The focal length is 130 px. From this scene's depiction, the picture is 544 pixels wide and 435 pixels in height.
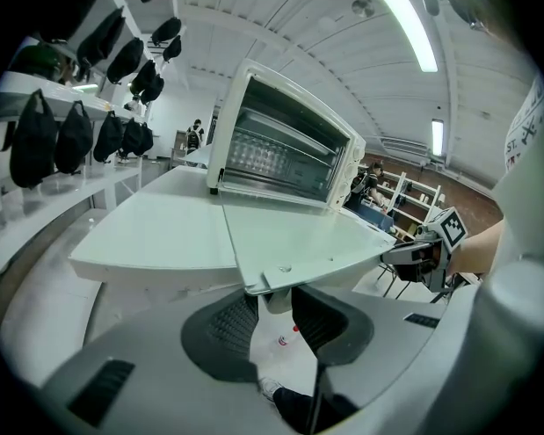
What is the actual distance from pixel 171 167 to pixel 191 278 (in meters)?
4.87

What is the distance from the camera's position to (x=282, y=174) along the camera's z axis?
1.128 ft

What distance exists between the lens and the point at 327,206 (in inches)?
15.78

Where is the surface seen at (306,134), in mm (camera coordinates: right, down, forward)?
(94, -231, 325)

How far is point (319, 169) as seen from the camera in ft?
1.25

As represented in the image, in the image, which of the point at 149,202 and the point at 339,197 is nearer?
the point at 149,202

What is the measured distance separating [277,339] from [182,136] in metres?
5.02

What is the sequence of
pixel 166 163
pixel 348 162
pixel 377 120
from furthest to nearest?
pixel 166 163 > pixel 377 120 > pixel 348 162

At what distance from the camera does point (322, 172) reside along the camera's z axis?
0.39 metres

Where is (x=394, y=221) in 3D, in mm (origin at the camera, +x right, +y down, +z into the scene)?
(3221, 118, 2771)

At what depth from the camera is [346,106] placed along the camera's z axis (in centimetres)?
233.5

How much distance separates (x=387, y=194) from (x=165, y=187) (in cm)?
451.5

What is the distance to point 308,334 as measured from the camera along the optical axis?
2.98 inches

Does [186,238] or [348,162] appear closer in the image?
[186,238]

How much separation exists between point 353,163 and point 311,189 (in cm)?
16.3

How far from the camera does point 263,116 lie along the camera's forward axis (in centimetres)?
24.3

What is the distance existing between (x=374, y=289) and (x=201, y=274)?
1.89 meters

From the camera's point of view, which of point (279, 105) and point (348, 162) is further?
point (348, 162)

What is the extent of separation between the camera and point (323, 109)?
0.25 metres

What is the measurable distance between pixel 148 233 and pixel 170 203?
8.4 cm

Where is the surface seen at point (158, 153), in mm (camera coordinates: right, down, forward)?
(-3512, -1988, 3136)

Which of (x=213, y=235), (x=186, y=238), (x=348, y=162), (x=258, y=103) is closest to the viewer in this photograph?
(x=186, y=238)

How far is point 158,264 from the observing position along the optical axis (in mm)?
85
